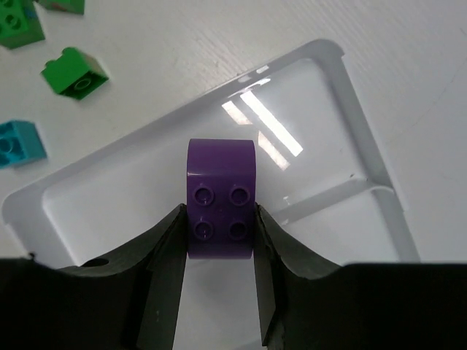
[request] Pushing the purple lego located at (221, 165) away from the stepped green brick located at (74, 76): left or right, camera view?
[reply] Right.
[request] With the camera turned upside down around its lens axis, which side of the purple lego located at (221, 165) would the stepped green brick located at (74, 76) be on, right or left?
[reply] Right.
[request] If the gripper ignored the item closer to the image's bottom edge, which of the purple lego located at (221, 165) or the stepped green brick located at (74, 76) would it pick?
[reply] The stepped green brick.
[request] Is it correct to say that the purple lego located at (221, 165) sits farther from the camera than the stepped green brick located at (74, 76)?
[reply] No.
